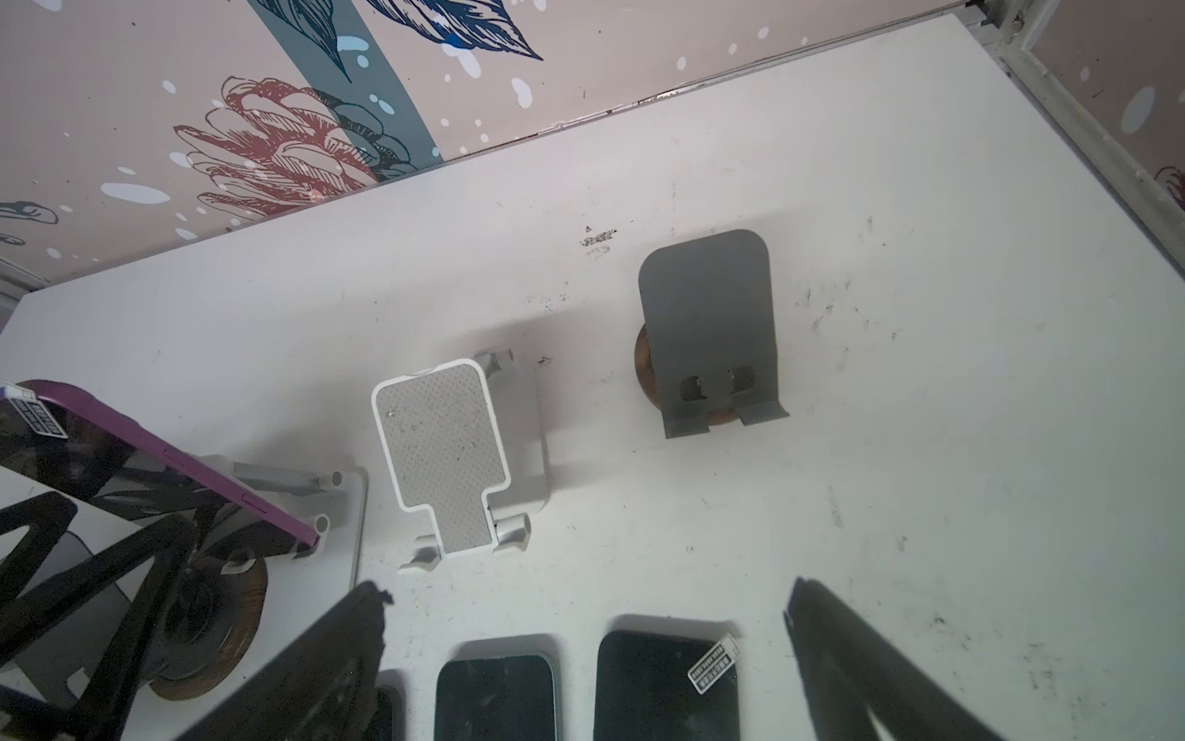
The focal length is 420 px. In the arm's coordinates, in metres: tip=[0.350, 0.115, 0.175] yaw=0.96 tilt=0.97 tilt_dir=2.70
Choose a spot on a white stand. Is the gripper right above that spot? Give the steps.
White stand: pixel (442, 456)
Spot straight below the gripper: (654, 600)
Offset right in the image ≈ -0.101 m
Offset up in the image ≈ 0.064 m
Image right, in the arm's axes = (cos(yaw), sin(yaw)) = (cos(0.96), sin(0.96)) = (0.574, 0.819)
Image up, in the arm's axes = (-sin(yaw), cos(yaw)) = (-0.819, 0.574)
Move = offset right × image right + offset up × image up = -0.101 × (0.574, 0.819) + 0.064 × (-0.819, 0.574) = (-0.110, -0.046) m
Target = tip + move = (0.350, 0.115) + (-0.110, -0.046) = (0.240, 0.069) m
Length of the move = √((-0.110)² + (-0.046)²) = 0.119 m
Lined up (within 0.02 m)? 0.119 ≥ 0.02, so no
